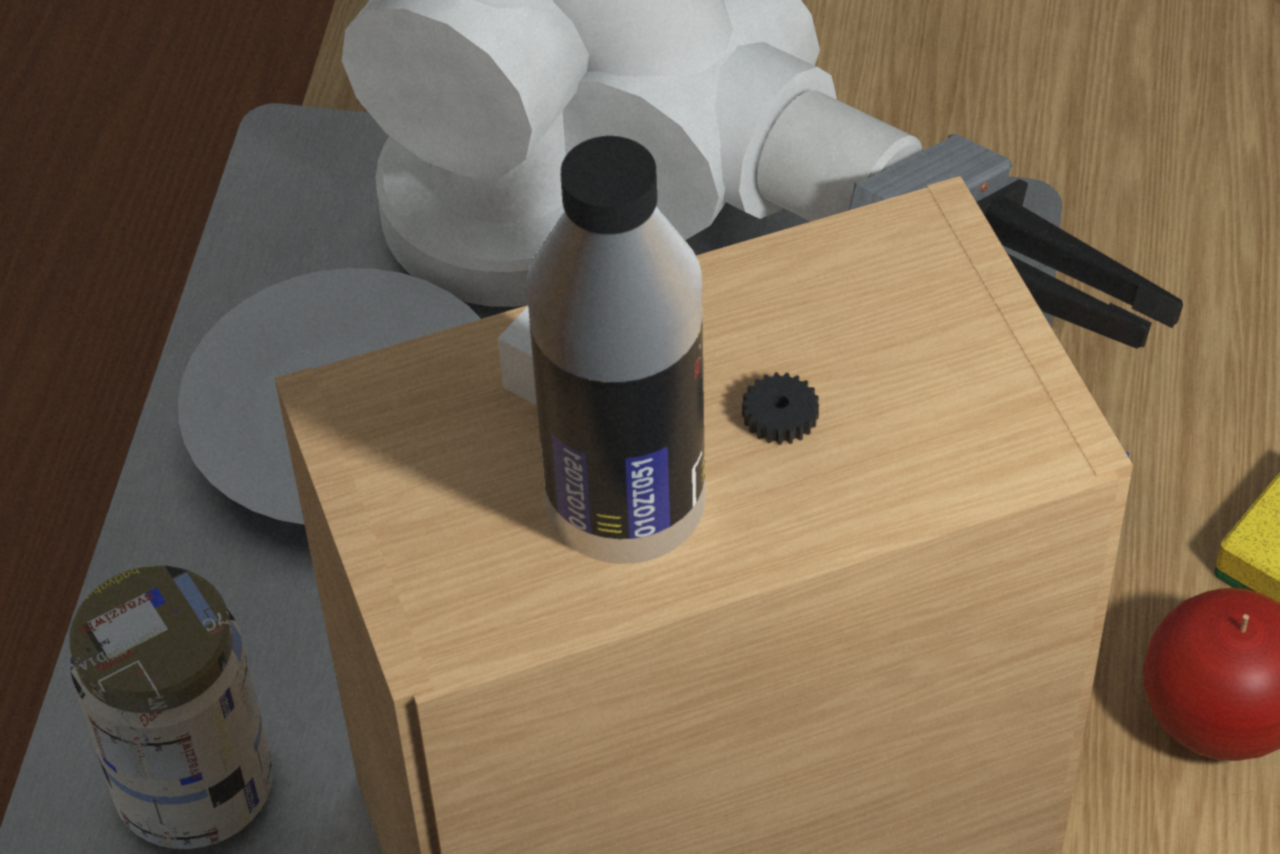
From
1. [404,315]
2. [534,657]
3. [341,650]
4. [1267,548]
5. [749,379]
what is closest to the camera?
[534,657]

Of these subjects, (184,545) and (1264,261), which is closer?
(184,545)

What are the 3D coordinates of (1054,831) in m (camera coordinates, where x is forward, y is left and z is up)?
(1.216, -0.177, -0.173)

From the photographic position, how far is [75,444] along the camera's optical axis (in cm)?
250.0

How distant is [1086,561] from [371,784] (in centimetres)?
33.1

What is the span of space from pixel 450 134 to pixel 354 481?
1.250 feet

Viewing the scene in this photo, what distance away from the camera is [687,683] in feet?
3.343

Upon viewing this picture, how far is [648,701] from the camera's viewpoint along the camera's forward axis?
1.019m

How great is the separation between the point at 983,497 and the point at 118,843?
1.526ft

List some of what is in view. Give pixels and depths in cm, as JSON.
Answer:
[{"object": "jar", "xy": [170, 706], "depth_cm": 117.4}]

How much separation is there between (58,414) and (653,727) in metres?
1.581

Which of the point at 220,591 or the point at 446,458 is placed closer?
the point at 446,458

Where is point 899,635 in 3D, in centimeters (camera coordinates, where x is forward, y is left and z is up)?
(104.6, -9.6, -7.7)

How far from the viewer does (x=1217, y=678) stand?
123.1cm

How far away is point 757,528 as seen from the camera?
1.008m

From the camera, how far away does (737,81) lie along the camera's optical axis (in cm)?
138.0

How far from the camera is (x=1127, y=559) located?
4.427 ft

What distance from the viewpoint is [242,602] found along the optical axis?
1345 mm
